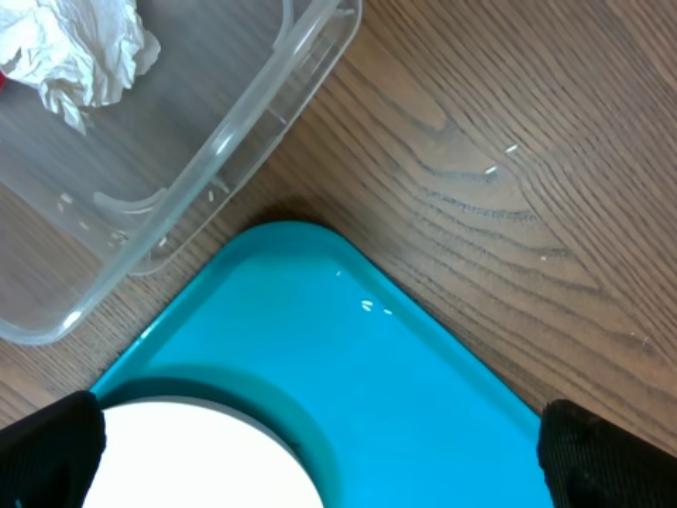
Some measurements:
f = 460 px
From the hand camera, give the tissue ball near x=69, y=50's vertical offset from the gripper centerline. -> 6.6 centimeters up
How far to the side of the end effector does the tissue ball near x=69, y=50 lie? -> 10.5 centimeters left
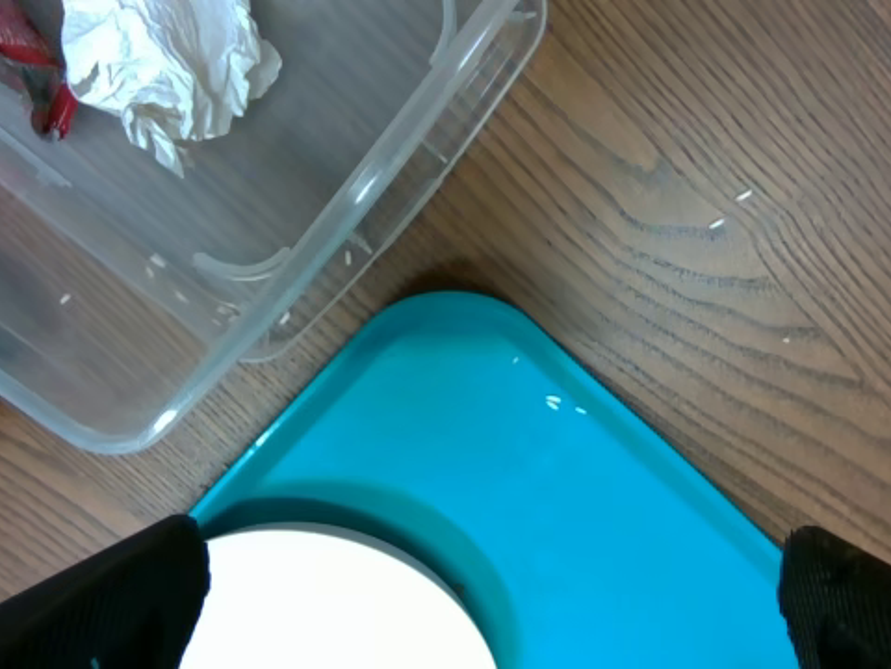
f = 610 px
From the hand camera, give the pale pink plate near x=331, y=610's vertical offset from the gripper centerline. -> 16.5 centimeters down
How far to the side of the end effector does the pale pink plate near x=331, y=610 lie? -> 7.7 centimeters left
